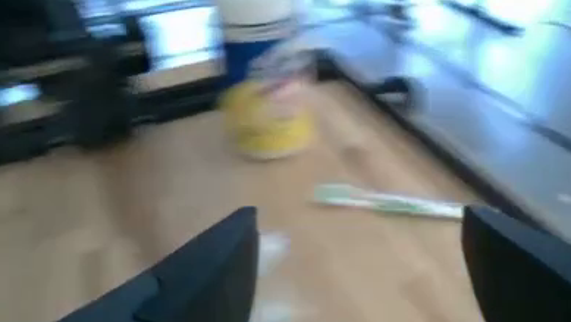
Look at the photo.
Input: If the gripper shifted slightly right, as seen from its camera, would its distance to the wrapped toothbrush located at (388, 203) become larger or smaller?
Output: smaller
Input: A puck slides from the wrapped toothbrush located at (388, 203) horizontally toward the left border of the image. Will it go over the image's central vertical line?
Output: yes
